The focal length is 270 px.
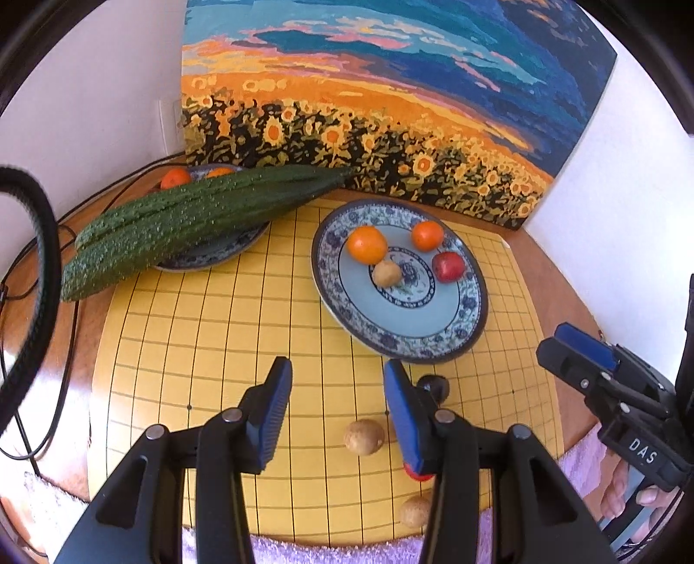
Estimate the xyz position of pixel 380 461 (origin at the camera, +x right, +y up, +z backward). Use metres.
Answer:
(0.032, -0.118, -0.161)

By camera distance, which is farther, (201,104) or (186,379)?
(201,104)

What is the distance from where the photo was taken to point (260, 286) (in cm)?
21.0

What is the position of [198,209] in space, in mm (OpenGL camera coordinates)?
(-102, 64, -171)

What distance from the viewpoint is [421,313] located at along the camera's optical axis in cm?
22.4

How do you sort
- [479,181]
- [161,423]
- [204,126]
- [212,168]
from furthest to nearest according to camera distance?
[479,181] > [212,168] > [204,126] > [161,423]

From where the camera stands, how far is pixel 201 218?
171 mm

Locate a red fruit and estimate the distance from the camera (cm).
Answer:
(449,267), 22.7 cm

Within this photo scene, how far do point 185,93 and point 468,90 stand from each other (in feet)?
0.951

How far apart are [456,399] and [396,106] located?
0.283 m

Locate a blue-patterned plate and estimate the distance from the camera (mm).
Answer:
(416, 349), 199 mm

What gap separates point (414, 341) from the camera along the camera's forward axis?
20.5 centimetres

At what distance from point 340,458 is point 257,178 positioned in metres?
0.230

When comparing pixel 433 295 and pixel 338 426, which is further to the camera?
pixel 433 295

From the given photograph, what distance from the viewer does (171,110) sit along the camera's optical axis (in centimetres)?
21.7

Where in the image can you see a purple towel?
[303,555]

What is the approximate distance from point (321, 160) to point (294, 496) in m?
0.312

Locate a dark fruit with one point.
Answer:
(433, 385)

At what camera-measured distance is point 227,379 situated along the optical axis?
169mm

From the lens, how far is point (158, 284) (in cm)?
19.0

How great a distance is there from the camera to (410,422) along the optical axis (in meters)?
0.075

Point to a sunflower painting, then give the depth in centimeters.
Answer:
(369, 108), 21.7 centimeters

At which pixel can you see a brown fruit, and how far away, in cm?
(387, 273), 21.5 cm
